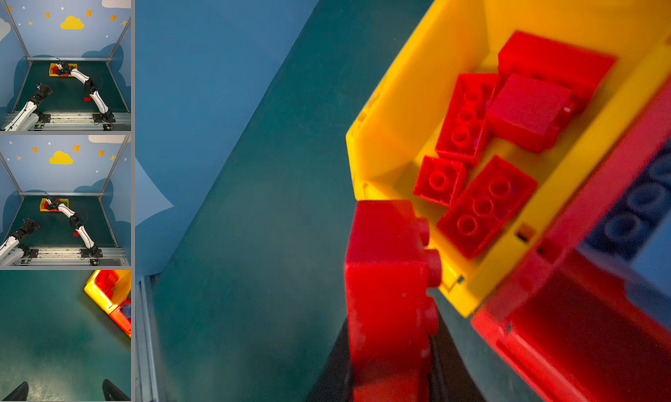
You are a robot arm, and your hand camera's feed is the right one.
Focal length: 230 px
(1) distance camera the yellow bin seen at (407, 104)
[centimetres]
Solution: about 16.4 cm
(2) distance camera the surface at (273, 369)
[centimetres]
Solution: about 23.6 cm
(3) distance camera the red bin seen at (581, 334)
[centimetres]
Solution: about 14.6 cm
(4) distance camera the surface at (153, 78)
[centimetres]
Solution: about 27.3 cm
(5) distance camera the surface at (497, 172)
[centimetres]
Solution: about 15.5 cm
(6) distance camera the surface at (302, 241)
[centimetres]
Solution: about 25.4 cm
